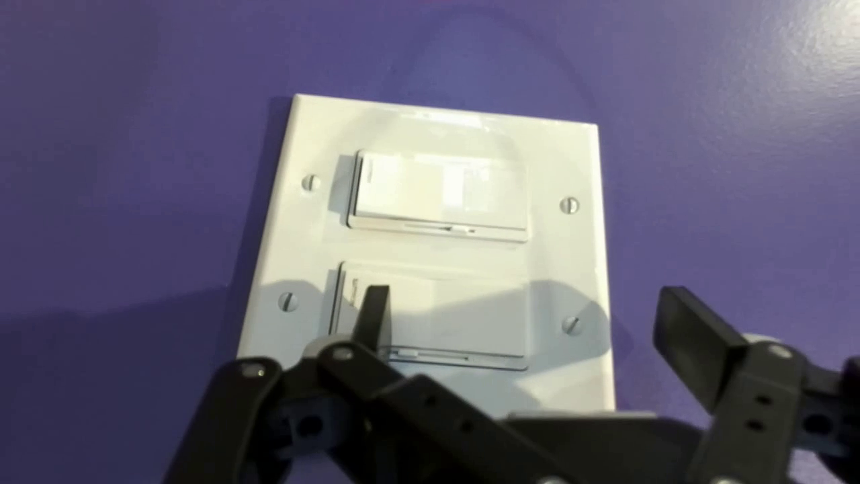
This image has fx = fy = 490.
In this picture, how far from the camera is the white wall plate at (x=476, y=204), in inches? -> 7.2 in
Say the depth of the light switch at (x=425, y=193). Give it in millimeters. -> 183 mm
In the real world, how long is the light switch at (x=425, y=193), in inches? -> 2.6 in
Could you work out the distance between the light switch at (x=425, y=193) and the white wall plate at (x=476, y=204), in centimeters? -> 1.9 cm
